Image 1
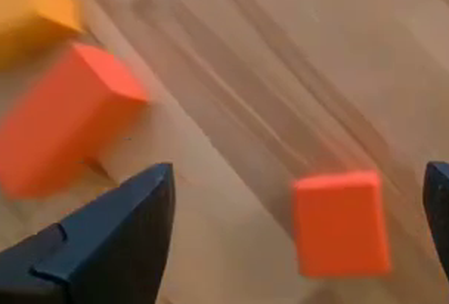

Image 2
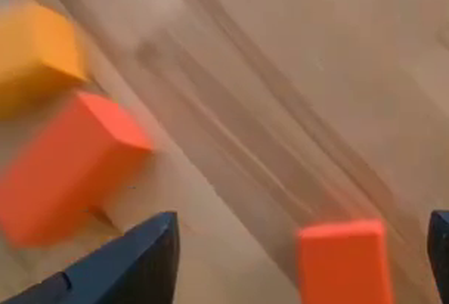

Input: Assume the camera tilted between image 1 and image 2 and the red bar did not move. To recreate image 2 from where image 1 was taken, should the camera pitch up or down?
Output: Up
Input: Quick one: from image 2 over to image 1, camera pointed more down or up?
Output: Down
